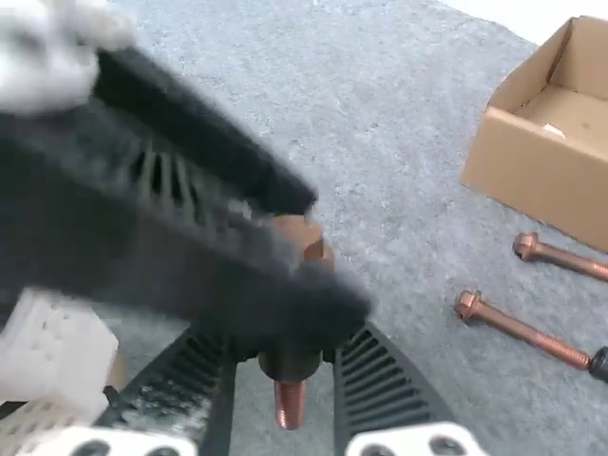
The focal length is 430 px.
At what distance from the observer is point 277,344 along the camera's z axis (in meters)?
0.116

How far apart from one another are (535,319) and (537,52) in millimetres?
215

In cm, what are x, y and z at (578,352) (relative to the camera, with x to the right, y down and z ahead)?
(14.8, 7.0, 24.0)

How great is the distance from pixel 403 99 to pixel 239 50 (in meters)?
0.187

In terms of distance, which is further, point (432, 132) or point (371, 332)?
point (432, 132)

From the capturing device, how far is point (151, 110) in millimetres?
101

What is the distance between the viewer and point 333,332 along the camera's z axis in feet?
0.344

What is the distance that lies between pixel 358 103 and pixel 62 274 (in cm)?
36.8

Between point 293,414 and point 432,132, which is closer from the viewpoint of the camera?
point 293,414

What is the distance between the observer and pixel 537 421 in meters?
0.225

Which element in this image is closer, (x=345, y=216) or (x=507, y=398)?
(x=507, y=398)

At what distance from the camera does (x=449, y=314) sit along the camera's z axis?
263mm

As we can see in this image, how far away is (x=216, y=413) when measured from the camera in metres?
0.086

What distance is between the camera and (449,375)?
240mm

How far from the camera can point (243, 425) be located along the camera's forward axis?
22.4 cm

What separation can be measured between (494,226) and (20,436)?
307 mm

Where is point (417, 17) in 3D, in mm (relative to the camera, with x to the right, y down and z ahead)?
(125, -252, 514)
